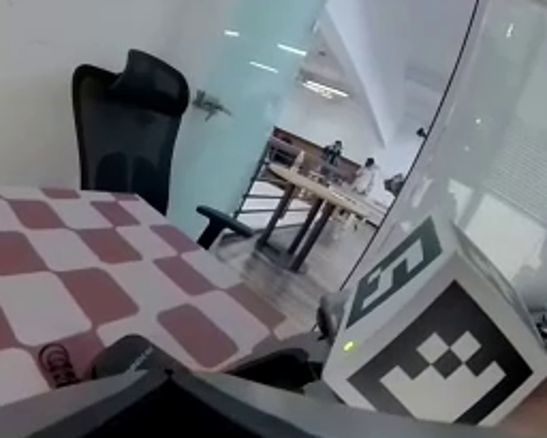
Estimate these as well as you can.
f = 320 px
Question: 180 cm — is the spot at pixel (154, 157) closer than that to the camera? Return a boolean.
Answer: true

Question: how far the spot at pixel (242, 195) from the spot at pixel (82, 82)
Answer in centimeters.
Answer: 148.6 cm

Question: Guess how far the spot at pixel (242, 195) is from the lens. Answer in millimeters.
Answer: 2234 mm

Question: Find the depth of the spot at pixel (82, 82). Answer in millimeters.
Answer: 816 mm

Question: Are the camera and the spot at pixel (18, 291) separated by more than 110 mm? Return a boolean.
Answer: true

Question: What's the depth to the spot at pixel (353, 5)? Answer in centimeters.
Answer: 249.5 cm

